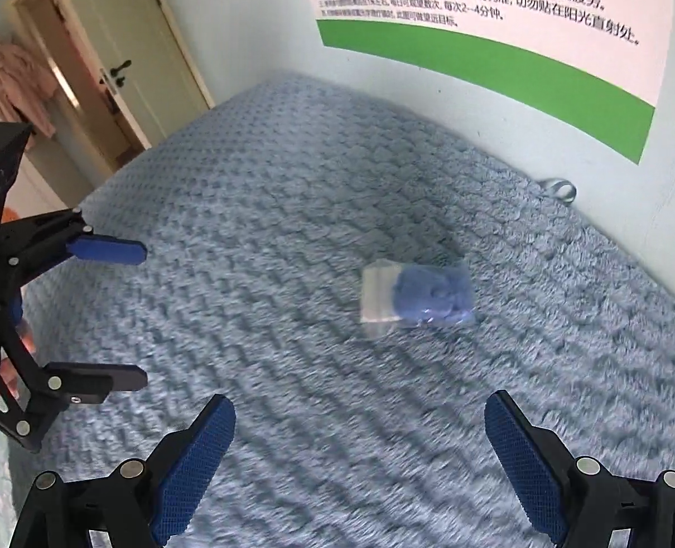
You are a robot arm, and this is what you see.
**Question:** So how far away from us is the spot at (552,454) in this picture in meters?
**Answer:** 0.066 m

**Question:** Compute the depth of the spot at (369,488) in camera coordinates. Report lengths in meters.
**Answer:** 0.175 m

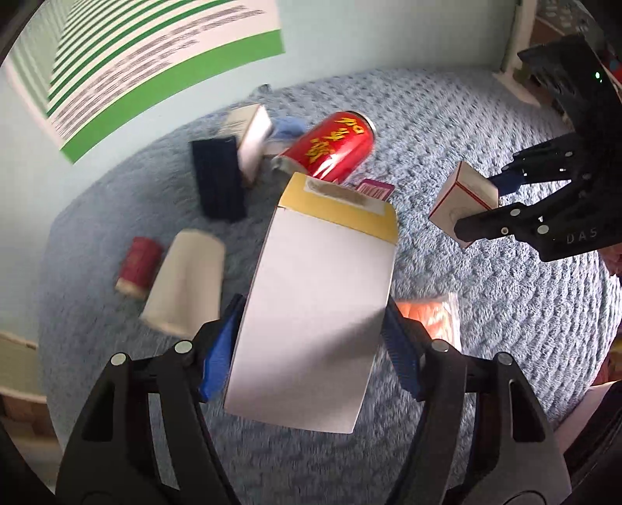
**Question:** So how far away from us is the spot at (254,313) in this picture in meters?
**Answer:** 0.096 m

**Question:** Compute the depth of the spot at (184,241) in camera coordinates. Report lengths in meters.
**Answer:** 0.190 m

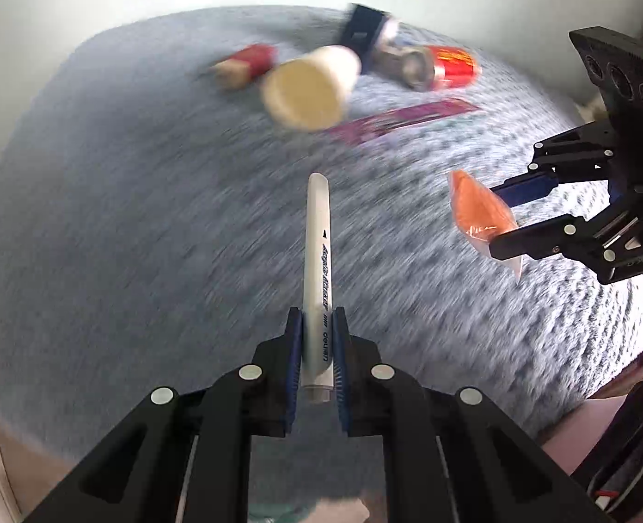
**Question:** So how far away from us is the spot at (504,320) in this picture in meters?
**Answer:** 0.207 m

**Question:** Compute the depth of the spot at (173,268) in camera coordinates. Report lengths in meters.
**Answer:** 0.185 m

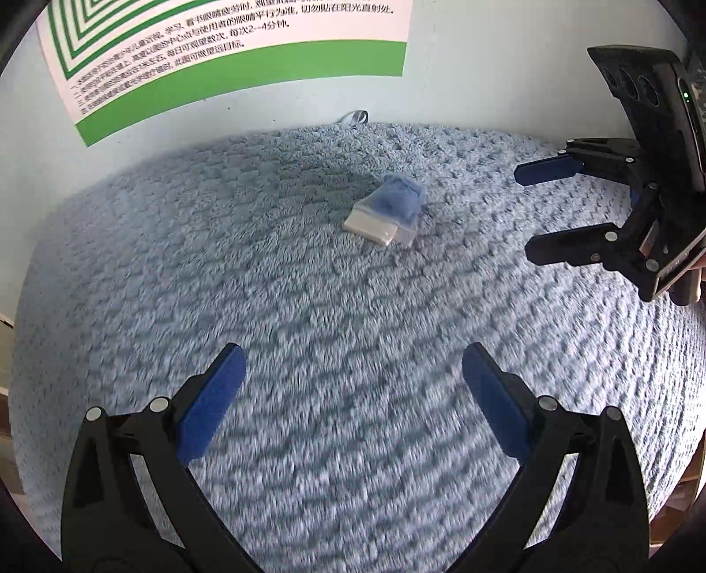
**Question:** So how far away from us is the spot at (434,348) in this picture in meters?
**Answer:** 0.198 m

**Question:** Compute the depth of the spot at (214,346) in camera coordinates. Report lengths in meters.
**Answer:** 0.197 m

